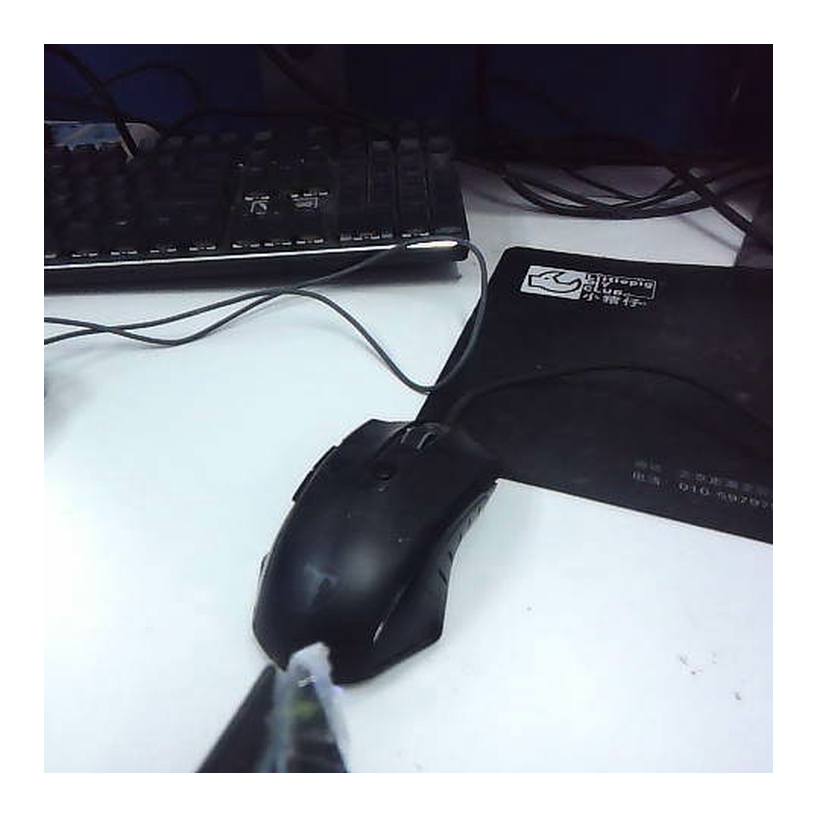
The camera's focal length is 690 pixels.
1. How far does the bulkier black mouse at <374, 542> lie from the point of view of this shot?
22.3 cm.
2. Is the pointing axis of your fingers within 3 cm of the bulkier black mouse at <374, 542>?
No.
